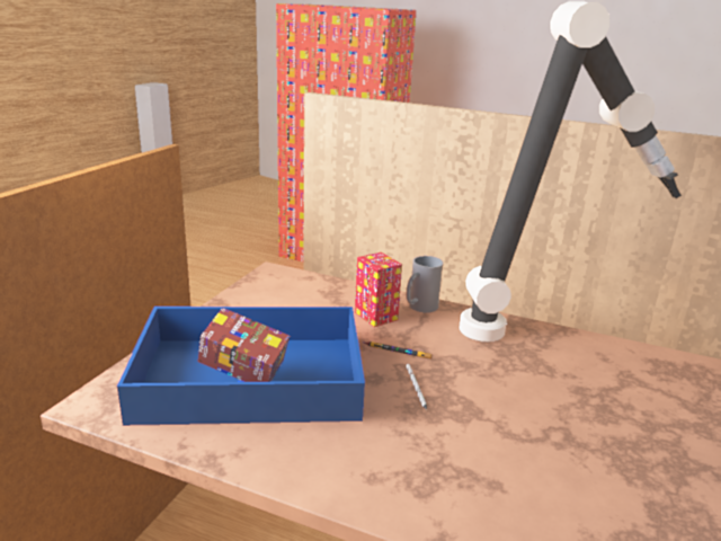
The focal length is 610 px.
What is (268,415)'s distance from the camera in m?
0.974

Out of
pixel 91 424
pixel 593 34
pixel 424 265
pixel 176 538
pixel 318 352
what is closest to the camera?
pixel 91 424

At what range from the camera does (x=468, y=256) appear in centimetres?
161.0

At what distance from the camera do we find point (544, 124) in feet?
3.578

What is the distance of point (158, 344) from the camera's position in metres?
1.170

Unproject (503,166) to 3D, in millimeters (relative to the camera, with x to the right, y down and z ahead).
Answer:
(348, -255, 1489)

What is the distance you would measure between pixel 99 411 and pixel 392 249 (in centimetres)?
91.4

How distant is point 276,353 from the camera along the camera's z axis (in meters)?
0.997

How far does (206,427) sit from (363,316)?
0.451 metres

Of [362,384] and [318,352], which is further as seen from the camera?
[318,352]

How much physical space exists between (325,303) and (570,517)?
705mm

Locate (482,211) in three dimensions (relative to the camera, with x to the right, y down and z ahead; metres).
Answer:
(0.311, -0.150, 1.550)

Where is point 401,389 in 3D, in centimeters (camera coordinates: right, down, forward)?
(7.3, 21.1, 108.1)

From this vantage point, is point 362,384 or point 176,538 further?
point 176,538

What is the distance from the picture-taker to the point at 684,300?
1.442 metres

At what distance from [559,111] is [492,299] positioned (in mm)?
375

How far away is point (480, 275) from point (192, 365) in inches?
22.99

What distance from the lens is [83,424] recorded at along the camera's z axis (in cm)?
95.7

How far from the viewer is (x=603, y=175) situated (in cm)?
140.9

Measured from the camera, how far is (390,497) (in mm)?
845

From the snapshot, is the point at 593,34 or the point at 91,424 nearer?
the point at 91,424

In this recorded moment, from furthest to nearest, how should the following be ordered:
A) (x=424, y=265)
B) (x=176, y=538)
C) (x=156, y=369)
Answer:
(x=176, y=538), (x=424, y=265), (x=156, y=369)

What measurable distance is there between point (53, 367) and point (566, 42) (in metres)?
1.206
